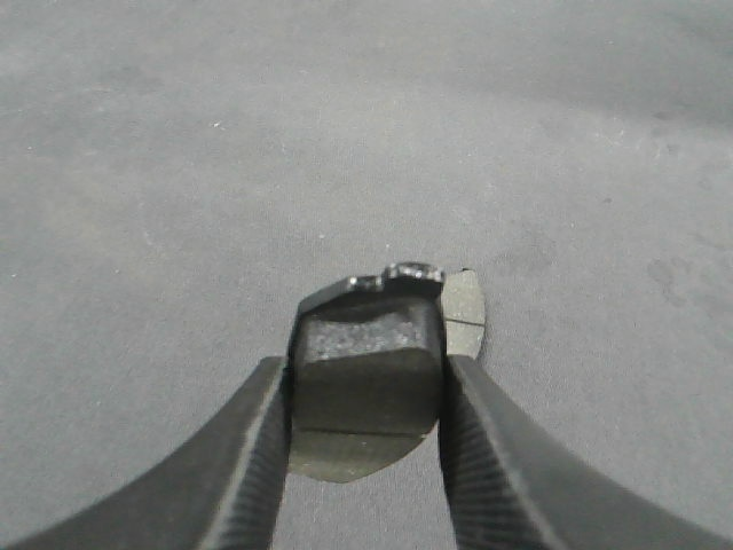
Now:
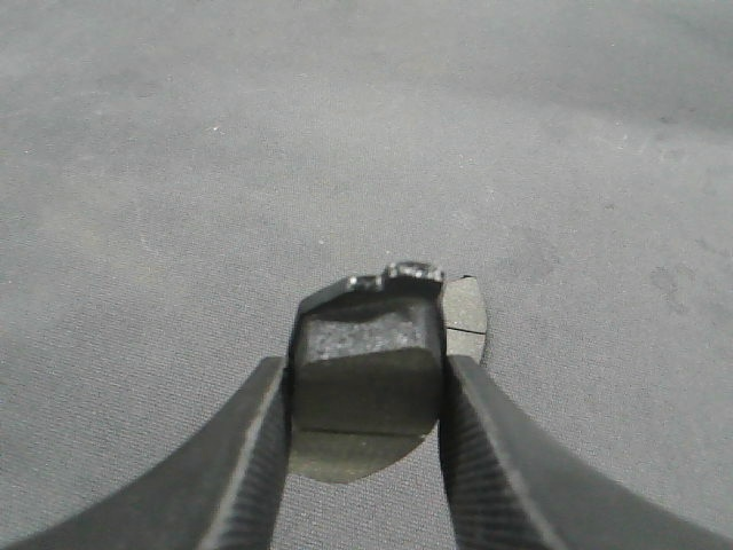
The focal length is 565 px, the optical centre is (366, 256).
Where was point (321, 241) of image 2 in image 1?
[321, 235]
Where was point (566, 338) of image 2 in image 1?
[563, 330]
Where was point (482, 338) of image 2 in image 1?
[481, 330]
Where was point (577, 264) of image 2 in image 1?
[575, 257]
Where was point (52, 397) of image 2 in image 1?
[56, 388]
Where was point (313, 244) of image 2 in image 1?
[313, 238]
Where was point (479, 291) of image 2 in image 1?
[478, 284]
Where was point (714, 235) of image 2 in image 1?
[710, 229]
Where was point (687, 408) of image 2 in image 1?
[683, 398]
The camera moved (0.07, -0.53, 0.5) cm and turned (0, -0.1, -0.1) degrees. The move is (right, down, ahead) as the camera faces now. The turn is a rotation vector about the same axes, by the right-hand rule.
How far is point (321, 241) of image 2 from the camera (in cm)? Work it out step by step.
Same point in image 1: (321, 235)
Lens distortion: small
With the camera's turn undone = (321, 235) rotated by (0, 0.1, 0.1) degrees = (322, 235)
Parallax in y = 235 - 241 = -6 px, too small to triangulate
Estimated depth ≈ 46.6 cm
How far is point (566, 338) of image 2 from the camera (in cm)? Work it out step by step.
Same point in image 1: (563, 330)
Lens distortion: small
With the camera's turn undone = (563, 330) rotated by (0, 0.1, 0.1) degrees = (564, 330)
Parallax in y = 330 - 338 = -8 px, too small to triangulate
Estimated depth ≈ 41.2 cm
